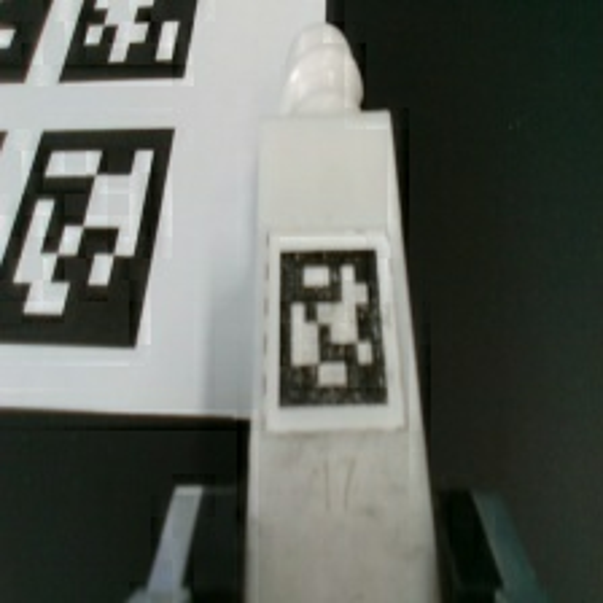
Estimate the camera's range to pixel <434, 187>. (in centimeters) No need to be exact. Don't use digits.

Thirteen centimetres

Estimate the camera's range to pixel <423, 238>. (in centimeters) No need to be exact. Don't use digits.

Thirteen centimetres

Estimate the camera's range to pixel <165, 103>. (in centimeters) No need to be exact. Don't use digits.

Fifteen centimetres

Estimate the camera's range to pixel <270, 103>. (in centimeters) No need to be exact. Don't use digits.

Fifteen centimetres

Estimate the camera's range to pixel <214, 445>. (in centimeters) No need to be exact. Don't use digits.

Eleven centimetres

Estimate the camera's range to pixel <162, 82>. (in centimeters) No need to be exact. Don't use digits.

Sixteen centimetres

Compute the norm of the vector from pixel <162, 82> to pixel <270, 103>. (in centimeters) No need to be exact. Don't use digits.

Four centimetres

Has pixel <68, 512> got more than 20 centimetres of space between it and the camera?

No

